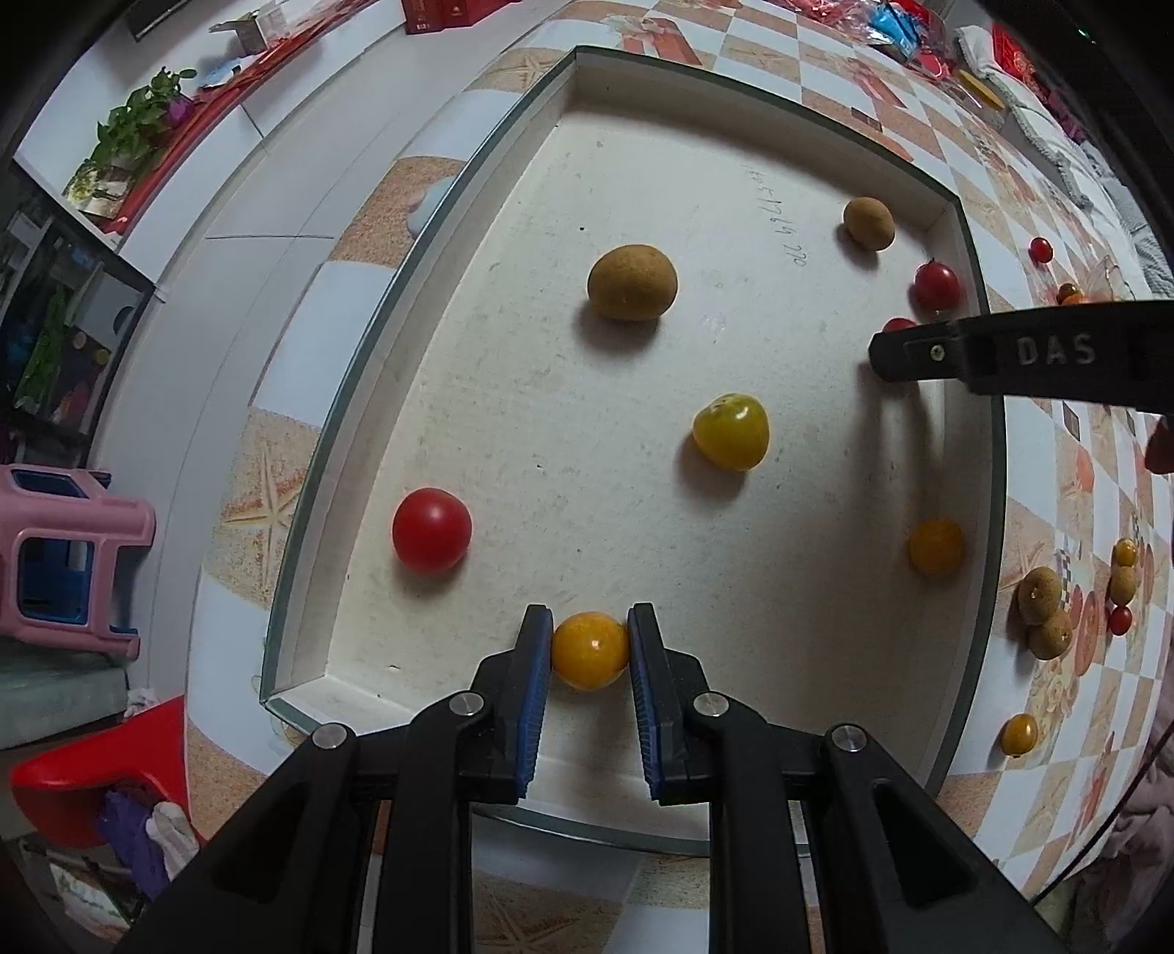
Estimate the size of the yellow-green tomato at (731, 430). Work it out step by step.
Actual size ≈ 2.2 cm
Endpoints: (711, 403), (757, 465)
Apparent size = √((757 − 711)² + (465 − 403)²) = 77 px
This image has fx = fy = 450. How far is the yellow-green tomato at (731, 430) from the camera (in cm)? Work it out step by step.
Distance = focal length × actual size / apparent size = 450 × 2.2 / 77 = 12.9 cm
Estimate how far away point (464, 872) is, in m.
0.041
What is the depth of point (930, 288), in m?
0.143
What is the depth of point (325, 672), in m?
0.122
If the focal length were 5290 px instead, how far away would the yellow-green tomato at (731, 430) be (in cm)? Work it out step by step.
Distance = focal length × actual size / apparent size = 5290 × 2.2 / 77 = 151.1 cm
